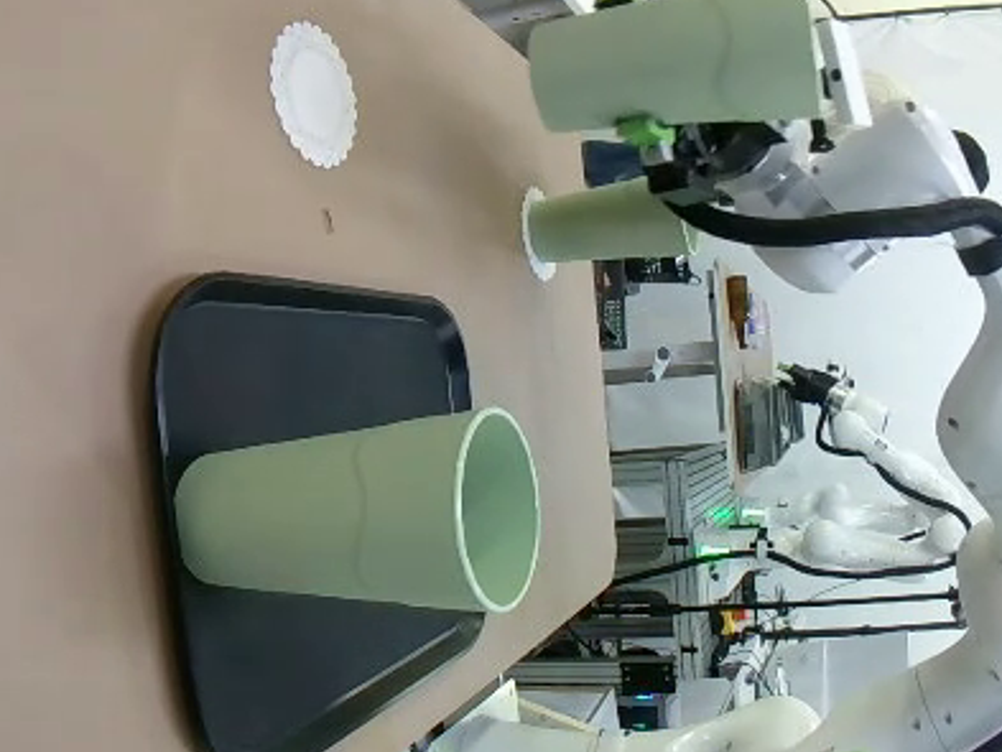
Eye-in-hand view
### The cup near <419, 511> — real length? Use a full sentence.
The maximum extent of the cup near <419, 511> is roughly 17.0 cm.

